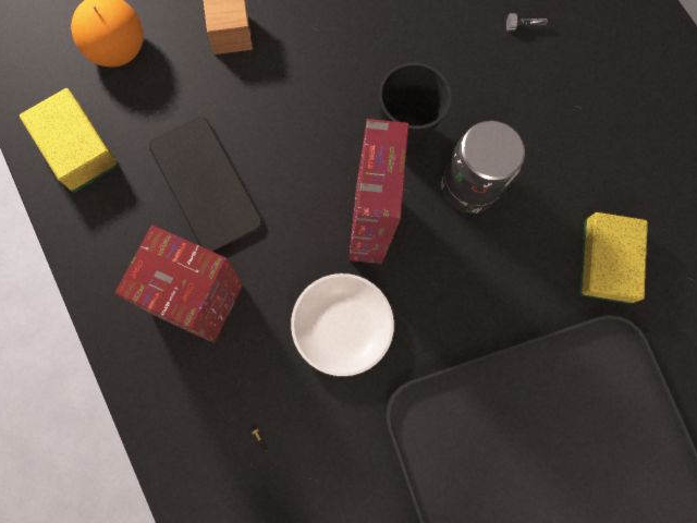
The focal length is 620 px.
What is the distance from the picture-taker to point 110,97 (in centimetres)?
70.8

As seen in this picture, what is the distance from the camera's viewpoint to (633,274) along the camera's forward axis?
0.66 metres

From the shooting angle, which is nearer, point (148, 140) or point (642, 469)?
point (642, 469)

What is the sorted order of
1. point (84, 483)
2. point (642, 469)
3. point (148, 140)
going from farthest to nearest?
point (84, 483), point (148, 140), point (642, 469)

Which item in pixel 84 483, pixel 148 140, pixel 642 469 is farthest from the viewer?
pixel 84 483

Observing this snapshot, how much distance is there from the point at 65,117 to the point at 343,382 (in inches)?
16.19

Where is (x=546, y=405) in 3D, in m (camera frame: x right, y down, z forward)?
(0.204, 0.149, 0.645)

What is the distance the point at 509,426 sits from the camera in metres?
0.64

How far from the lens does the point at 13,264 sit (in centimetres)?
138.2

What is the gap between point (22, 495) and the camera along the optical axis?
1.27 meters

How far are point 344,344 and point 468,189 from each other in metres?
0.20

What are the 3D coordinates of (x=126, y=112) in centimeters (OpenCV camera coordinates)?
(-25.5, -17.1, 70.4)

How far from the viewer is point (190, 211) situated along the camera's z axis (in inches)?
26.44

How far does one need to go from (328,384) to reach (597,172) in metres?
0.39

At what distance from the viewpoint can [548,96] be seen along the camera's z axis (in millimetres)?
732

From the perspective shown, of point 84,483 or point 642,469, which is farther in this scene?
point 84,483

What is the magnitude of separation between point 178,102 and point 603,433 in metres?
0.59

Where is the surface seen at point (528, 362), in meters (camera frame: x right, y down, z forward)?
(0.189, 0.106, 0.655)

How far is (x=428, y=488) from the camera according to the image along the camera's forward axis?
2.038 feet

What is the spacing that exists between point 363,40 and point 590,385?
0.47m

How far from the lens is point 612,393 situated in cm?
65.1

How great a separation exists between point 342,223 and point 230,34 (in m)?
0.25
